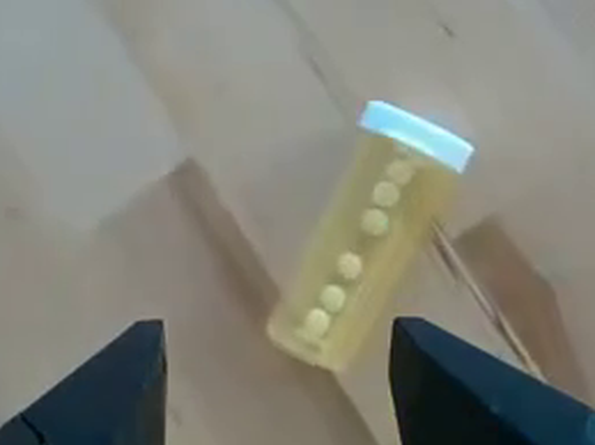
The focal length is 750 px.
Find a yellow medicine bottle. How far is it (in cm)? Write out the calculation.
Location: (373, 244)
Edge pixels: (315, 364), (424, 121)
Apparent size = sqrt((424 - 315)^2 + (364 - 121)^2) = 266 px
Real size: about 6.8 cm
Distance from the camera = focal length * real size / apparent size = 750 * 6.8 / 266 = 19.2 cm
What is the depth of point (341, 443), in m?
0.193
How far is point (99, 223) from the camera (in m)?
0.207
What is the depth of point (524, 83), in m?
0.183
